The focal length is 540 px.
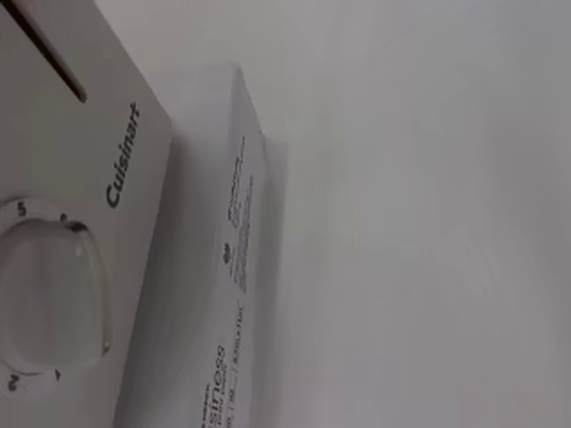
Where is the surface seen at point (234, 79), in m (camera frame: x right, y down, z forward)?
(-0.025, -0.064, 0.256)

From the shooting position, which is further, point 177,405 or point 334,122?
point 334,122

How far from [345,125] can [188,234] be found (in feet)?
0.415

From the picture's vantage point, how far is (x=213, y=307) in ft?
0.659

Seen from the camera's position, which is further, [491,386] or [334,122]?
[334,122]

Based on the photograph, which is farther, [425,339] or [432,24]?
[432,24]

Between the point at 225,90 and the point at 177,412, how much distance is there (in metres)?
0.142

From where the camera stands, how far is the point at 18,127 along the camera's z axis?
14.0 centimetres

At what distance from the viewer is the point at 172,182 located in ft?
0.747

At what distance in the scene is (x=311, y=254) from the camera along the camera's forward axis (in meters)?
0.265

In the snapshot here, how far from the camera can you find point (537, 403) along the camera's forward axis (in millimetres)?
213

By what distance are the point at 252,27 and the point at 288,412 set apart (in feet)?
0.800

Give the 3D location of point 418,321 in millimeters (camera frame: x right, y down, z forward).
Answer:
(57, 47, 238)

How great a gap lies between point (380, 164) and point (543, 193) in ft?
0.256

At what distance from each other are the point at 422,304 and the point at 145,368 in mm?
122

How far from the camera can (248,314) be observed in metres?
0.245

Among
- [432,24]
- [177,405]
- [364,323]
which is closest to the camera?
[177,405]

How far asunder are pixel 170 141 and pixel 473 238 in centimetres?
14.5

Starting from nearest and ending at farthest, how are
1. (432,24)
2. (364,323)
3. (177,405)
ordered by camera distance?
(177,405), (364,323), (432,24)

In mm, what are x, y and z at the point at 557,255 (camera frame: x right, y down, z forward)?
(119, 19, 241)

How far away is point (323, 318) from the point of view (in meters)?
0.247

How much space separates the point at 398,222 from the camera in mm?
265

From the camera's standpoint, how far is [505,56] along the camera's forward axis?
0.998 feet
